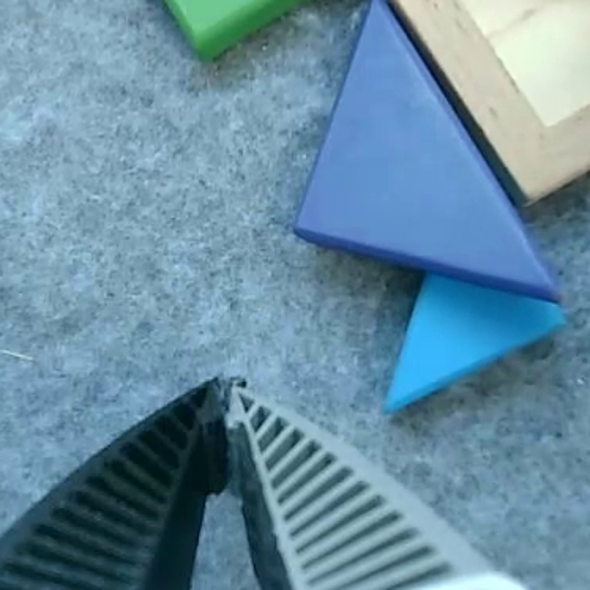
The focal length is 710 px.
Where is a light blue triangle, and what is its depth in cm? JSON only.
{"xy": [466, 324], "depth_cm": 12.1}
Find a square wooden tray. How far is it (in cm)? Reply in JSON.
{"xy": [568, 65], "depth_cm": 12.9}
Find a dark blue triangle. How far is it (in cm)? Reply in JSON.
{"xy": [403, 190], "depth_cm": 12.1}
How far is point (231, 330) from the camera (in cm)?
13.8
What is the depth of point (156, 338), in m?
0.140
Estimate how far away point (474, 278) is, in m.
0.114
